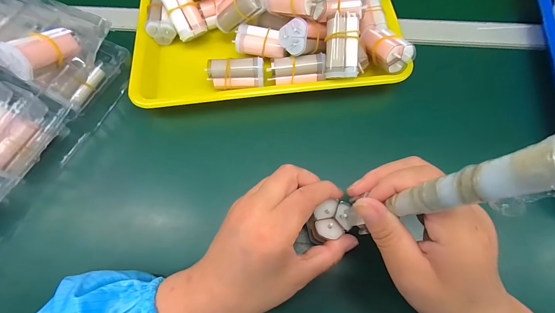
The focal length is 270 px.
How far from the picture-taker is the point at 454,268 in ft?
0.508

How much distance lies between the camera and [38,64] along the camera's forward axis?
27.3 cm

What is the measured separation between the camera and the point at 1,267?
0.894ft

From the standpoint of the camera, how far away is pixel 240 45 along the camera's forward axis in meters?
0.326

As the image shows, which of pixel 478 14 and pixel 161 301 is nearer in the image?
pixel 161 301

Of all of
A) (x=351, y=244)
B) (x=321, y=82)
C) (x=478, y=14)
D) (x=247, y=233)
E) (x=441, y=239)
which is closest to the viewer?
(x=441, y=239)

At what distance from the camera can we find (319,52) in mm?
312

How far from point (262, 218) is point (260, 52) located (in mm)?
221

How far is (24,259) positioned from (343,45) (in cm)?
40.4

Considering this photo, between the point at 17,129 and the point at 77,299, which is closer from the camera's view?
the point at 77,299

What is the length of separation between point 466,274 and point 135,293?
0.235 meters

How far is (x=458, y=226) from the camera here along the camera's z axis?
14.9 cm

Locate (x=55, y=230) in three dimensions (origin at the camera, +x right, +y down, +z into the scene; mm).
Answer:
(-245, 82, 293)

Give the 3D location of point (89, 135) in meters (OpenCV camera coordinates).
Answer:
(-0.230, -0.025, 0.325)

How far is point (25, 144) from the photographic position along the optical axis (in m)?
0.296

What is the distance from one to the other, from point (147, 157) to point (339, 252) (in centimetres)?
24.7

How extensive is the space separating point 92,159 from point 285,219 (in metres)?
0.271

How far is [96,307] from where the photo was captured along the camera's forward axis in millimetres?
198

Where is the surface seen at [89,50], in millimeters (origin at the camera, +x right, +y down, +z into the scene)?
(-212, -120, 299)

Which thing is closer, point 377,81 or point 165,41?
point 377,81

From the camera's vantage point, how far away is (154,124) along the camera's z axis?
1.113 ft

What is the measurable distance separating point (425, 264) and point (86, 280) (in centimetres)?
25.3

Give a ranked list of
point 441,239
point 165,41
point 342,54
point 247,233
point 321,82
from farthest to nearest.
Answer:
point 165,41 → point 321,82 → point 342,54 → point 247,233 → point 441,239
